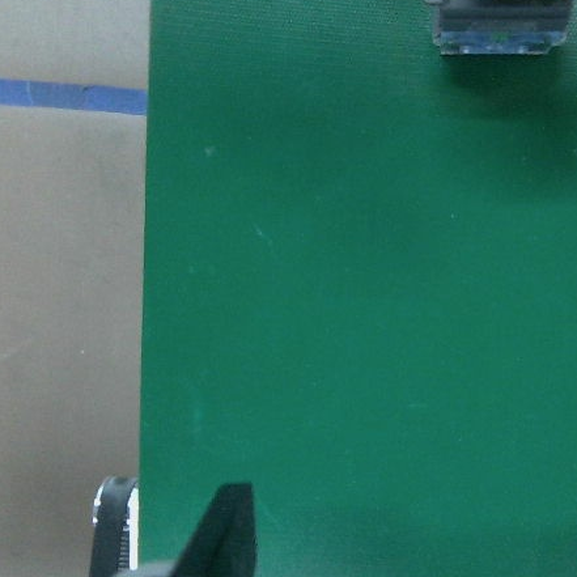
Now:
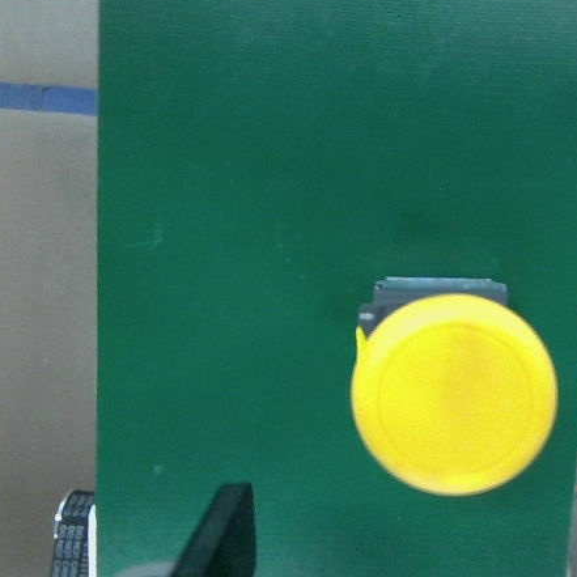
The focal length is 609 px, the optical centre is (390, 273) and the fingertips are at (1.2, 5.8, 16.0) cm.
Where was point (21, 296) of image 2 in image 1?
[60, 289]
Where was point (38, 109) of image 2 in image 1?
[79, 108]
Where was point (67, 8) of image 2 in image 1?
[109, 11]
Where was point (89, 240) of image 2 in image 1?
[127, 234]
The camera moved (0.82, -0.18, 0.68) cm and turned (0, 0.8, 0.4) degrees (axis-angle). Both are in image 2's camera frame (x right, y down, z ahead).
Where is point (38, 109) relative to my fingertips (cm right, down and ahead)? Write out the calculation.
Match in image 1: (79, 108)
Lens distortion: small
With the camera's turn undone = (79, 108) rotated by (0, -0.8, -0.4) degrees = (67, 109)
Shift in x = 67 − 38 = 29 px
Pixels from centre = 67 − 390 = -323 px
Depth = (focal length × move right − pixels from centre × move ahead) / shift = (609 × 0.82 − (-323) × 0.68) / 29 = (499.38 − (-219.64)) / 29 = 719.02 / 29 = 24.8 cm
Right of the camera = (x − centre x) × depth / focal length = (38 − 390) × 24.8 / 609 = -14.3 cm
Down from the camera = (y − centre y) × depth / focal length = (109 − 273) × 24.8 / 609 = -6.7 cm
From the fingertips = (right, down, depth) − fingertips = (-14.3, -6.7, 24.8) − (1.2, 5.8, 16.0) = (-15.5, -12.5, 8.8) cm
Between the fingers? no
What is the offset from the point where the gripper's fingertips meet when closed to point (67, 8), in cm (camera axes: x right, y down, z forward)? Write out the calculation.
Match in image 1: (109, 11)
Lens distortion: small
With the camera's turn undone = (109, 11) rotated by (0, -0.8, -0.4) degrees = (97, 11)
Shift in x = 97 − 67 = 30 px
Pixels from centre = 97 − 390 = -293 px
Depth = (focal length × move right − pixels from centre × move ahead) / shift = (609 × 0.82 − (-293) × 0.68) / 30 = (499.38 − (-199.24)) / 30 = 698.62 / 30 = 23.3 cm
Right of the camera = (x − centre x) × depth / focal length = (67 − 390) × 23.3 / 609 = -12.4 cm
Down from the camera = (y − centre y) × depth / focal length = (8 − 273) × 23.3 / 609 = -10.1 cm
From the fingertips = (right, down, depth) − fingertips = (-12.4, -10.1, 23.3) − (1.2, 5.8, 16.0) = (-13.6, -15.9, 7.3) cm
Between the fingers? no
